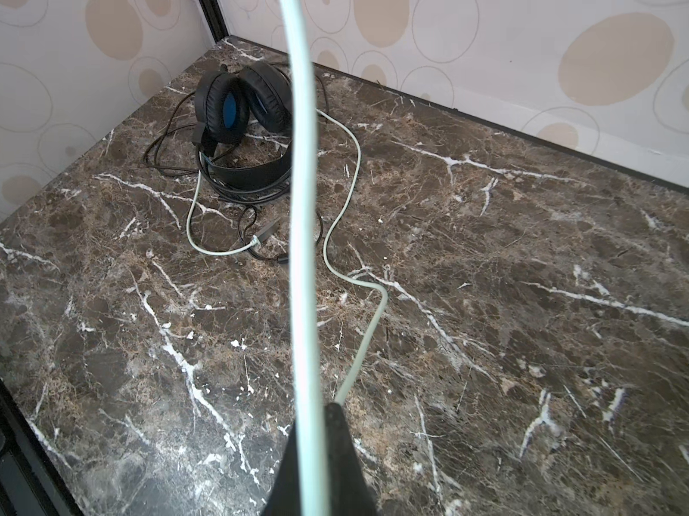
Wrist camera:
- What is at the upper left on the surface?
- A pair of headphones
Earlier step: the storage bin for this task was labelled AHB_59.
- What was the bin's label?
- AHB_59
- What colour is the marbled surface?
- Dark brown with white veins
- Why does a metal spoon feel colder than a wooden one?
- Metal conducts heat away from your hand faster than wood does.
- Which object lies further away from the lens, point 154,375 or the black headphones at 242,106?
- Comparing how far point 154,375 and the black headphones at 242,106 are from the camera, the farther is the black headphones at 242,106.
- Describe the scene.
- A pair of black headphones with tangled cables lies near the corner of a dark brown, marble-patterned surface with white veins. Behind it are pale walls decorated with circles and ovals. A pale green cord runs down the middle of the view, very close to the camera.
